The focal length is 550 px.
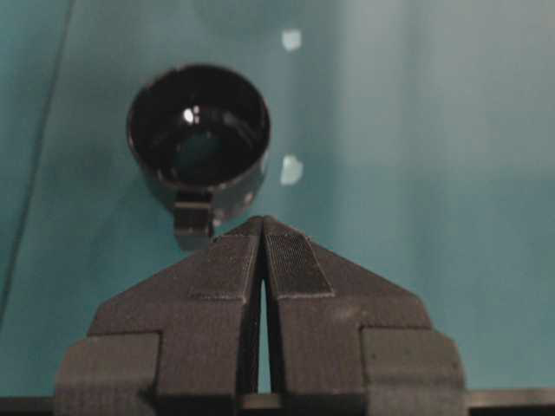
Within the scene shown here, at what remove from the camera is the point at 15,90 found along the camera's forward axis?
35.0 centimetres

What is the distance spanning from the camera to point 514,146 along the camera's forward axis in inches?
13.85

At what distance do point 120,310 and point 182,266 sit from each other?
24 mm

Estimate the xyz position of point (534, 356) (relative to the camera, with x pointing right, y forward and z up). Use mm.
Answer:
(147, 302, -84)

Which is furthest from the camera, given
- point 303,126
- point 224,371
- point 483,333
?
point 303,126

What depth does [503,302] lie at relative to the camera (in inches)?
12.31

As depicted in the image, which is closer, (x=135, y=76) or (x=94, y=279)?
(x=94, y=279)

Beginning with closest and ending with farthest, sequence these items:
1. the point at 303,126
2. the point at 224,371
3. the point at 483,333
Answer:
the point at 224,371 < the point at 483,333 < the point at 303,126

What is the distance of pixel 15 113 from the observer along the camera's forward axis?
1.127 ft

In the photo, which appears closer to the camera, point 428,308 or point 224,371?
point 224,371

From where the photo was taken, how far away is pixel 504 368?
299mm

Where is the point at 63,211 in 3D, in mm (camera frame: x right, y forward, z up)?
(-118, 320, -4)

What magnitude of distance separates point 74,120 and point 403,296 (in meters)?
0.294

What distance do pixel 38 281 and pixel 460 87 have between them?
0.950ft

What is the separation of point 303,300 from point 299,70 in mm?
287

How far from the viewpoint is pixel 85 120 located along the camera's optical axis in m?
0.344

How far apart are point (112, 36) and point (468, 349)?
29.6 cm

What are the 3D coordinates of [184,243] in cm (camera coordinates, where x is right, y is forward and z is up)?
(-4.1, 27.6, -2.0)

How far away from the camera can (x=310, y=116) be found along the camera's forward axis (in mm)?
352

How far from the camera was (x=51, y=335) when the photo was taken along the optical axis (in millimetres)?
295

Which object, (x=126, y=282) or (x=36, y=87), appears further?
(x=36, y=87)

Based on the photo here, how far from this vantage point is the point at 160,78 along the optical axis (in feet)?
0.958
